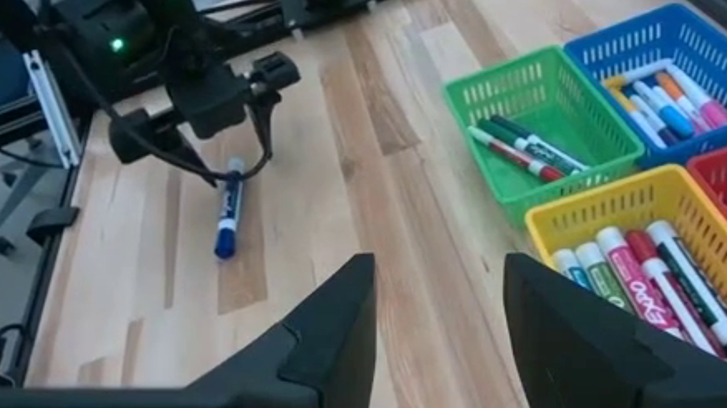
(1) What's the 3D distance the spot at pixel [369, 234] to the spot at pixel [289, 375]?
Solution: Roughly 41.0 centimeters in a straight line.
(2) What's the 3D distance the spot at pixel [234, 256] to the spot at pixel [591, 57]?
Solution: Roughly 37.3 centimeters in a straight line.
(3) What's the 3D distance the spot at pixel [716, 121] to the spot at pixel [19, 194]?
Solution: Roughly 233.3 centimeters in a straight line.
